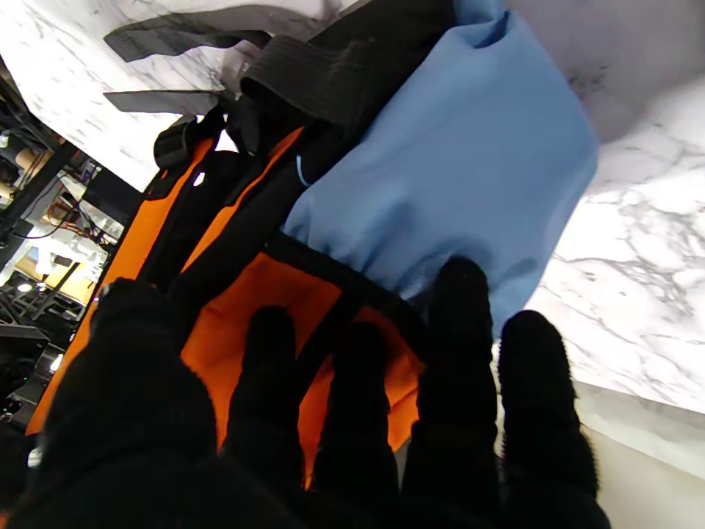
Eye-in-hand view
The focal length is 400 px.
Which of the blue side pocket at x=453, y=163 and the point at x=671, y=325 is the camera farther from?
The point at x=671, y=325
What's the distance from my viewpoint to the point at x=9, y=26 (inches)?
17.8 in
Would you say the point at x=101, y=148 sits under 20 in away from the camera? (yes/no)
No
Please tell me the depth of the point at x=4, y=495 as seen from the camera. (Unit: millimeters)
183 mm
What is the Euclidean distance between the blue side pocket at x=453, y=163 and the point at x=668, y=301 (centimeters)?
21.3 cm
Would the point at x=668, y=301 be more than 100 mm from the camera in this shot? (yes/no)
Yes
